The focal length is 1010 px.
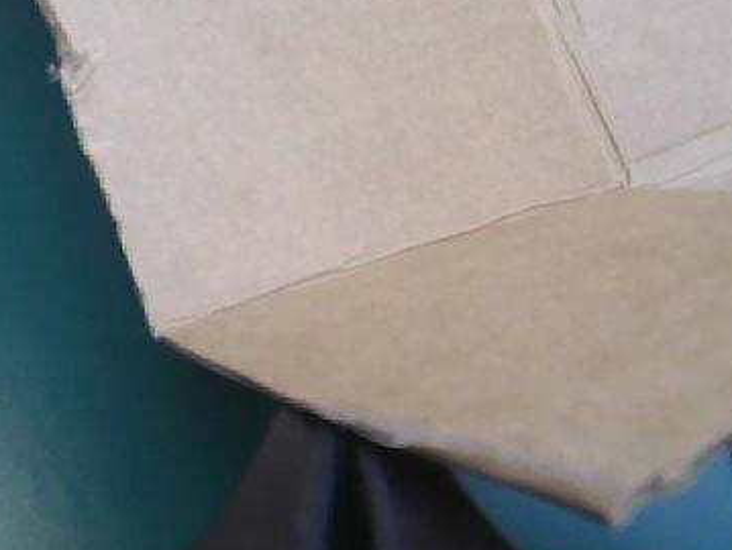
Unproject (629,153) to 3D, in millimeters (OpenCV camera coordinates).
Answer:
(52, -24, 202)

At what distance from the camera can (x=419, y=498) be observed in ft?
0.30

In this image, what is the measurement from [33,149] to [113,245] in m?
0.03

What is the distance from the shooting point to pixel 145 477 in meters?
0.19

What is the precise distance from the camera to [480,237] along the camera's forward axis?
18.5 centimetres

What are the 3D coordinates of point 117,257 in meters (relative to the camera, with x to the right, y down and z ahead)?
(-0.049, -0.003, 0.198)

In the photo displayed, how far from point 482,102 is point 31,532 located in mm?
118

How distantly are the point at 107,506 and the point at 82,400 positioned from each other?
20 mm

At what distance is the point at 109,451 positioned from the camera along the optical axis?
0.19 metres

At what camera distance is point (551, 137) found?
0.20 metres

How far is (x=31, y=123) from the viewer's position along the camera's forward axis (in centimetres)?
20.0

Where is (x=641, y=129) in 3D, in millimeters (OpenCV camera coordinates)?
(55, -29, 202)

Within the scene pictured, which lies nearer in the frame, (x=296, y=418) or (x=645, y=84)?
(x=296, y=418)

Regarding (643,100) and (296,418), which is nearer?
(296,418)

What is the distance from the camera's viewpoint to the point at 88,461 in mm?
193

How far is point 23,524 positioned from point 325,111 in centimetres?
9.6

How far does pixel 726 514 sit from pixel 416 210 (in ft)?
0.26

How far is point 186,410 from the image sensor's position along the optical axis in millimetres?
194

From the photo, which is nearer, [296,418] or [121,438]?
[296,418]

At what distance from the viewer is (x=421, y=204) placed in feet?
0.63

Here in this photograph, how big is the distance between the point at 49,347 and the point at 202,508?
4.3 cm
